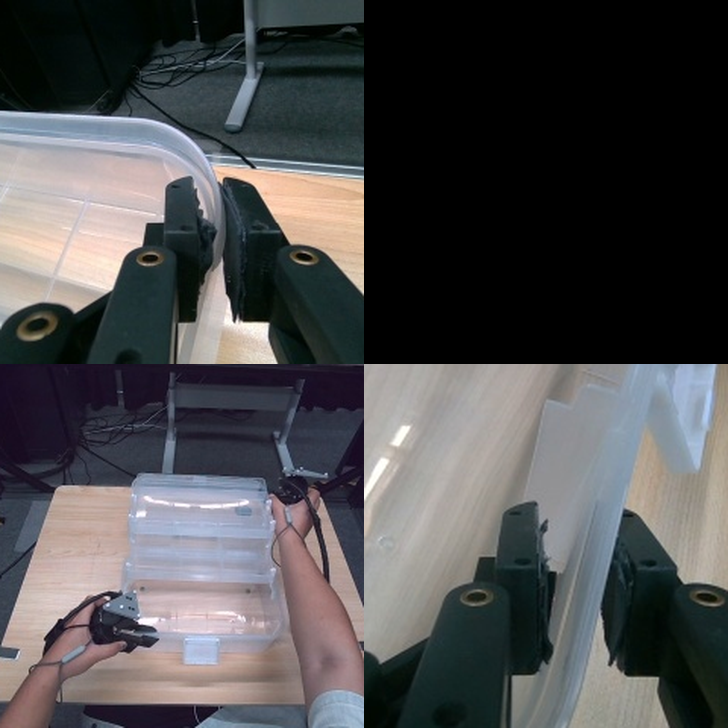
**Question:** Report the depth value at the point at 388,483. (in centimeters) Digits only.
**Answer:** 18.6

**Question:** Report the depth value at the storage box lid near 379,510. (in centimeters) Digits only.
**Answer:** 18.0

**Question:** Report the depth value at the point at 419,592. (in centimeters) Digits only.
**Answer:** 16.8

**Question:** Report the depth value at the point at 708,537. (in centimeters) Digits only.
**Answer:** 20.4

